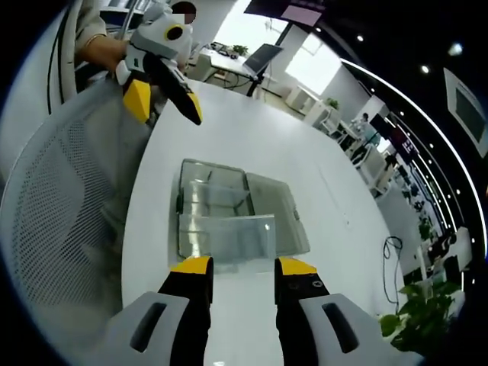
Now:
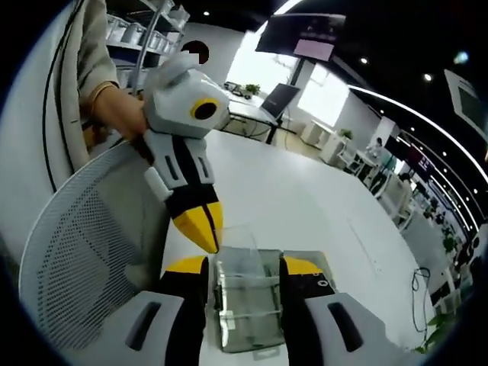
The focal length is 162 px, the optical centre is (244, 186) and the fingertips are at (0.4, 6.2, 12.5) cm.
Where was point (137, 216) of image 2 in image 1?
[114, 148]
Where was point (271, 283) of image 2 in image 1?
[233, 196]
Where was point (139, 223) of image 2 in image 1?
[116, 154]
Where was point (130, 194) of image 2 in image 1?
[112, 126]
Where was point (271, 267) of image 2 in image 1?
[234, 187]
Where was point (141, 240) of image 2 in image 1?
[116, 170]
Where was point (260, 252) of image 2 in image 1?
[224, 169]
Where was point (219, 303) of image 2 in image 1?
[180, 207]
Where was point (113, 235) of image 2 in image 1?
[91, 164]
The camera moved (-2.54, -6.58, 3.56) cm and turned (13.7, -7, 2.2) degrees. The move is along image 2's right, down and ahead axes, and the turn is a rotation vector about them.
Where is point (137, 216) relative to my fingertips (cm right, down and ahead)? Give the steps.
Same point in image 1: (114, 148)
Lens distortion: too large to triangulate
Depth ~ 21.4 cm
Right of the camera ~ -17.1 cm
Down from the camera ~ 4.8 cm
Offset = (right, down, depth) - fingertips = (-17.1, 4.8, 21.4) - (0.4, 6.2, 12.5) = (-17.5, -1.4, 8.9) cm
Between the fingers? no
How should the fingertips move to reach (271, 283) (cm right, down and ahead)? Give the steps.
Same point in image 1: (233, 196)
Lens distortion: too large to triangulate
Depth ~ 23.9 cm
Right of the camera ~ 4.6 cm
Down from the camera ~ 16.6 cm
Offset = (right, down, depth) - fingertips = (4.6, 16.6, 23.9) - (0.4, 6.2, 12.5) = (4.2, 10.4, 11.4) cm
Between the fingers? no
